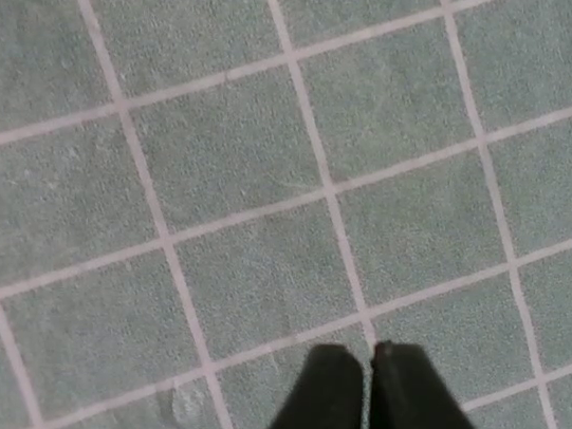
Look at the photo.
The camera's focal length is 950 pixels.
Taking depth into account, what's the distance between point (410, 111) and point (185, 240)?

7.3 centimetres

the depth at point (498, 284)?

28.3 centimetres

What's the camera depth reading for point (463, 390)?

28.8 centimetres

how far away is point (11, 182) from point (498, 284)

14.1 centimetres

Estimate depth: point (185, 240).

26.5 centimetres

